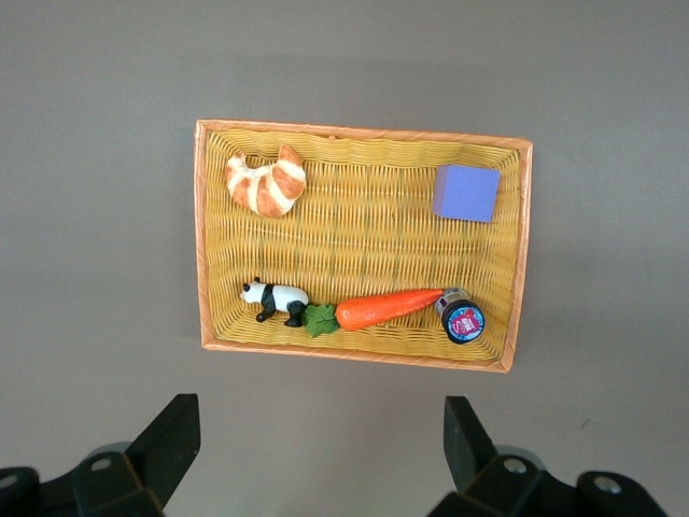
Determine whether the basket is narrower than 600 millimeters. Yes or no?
yes
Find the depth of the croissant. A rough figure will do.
I'd estimate 510 millimeters.
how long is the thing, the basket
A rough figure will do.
I make the basket about 400 millimeters.
